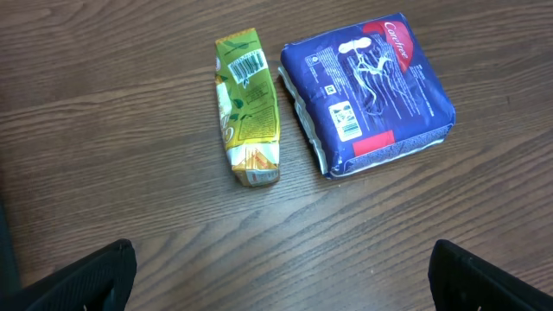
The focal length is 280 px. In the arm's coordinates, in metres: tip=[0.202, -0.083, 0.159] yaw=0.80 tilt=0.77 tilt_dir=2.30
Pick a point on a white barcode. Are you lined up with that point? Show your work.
White barcode: at (342, 113)
Where the gripper would land, going straight down: (264, 249)
Offset right in the image ≈ 0.062 m
Offset up in the image ≈ 0.110 m
Image right, in the arm's axes = (cos(yaw), sin(yaw)) = (cos(0.80), sin(0.80)) = (0.697, 0.717)
Image up, in the arm's axes = (-sin(yaw), cos(yaw)) = (-0.717, 0.697)
Move = offset right × image right + offset up × image up = 0.062 × (0.697, 0.717) + 0.110 × (-0.717, 0.697) = (-0.036, 0.121) m
Target = tip + move = (0.202, -0.083) + (-0.036, 0.121) = (0.166, 0.038) m
Length of the move = √((-0.036)² + 0.121²) = 0.126 m
Lined up (within 0.02 m)? 0.126 ≥ 0.02, so no
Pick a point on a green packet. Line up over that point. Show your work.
Green packet: at (246, 94)
Where the gripper would land, going straight down: (264, 249)
Offset right in the image ≈ -0.019 m
Offset up in the image ≈ 0.126 m
Image right, in the arm's axes = (cos(yaw), sin(yaw)) = (cos(0.80), sin(0.80)) = (0.697, 0.717)
Image up, in the arm's axes = (-sin(yaw), cos(yaw)) = (-0.717, 0.697)
Move = offset right × image right + offset up × image up = -0.019 × (0.697, 0.717) + 0.126 × (-0.717, 0.697) = (-0.104, 0.074) m
Target = tip + move = (0.202, -0.083) + (-0.104, 0.074) = (0.098, -0.009) m
Length of the move = √((-0.104)² + 0.074²) = 0.128 m
Already lined up (within 0.02 m)? 0.128 ≥ 0.02, so no
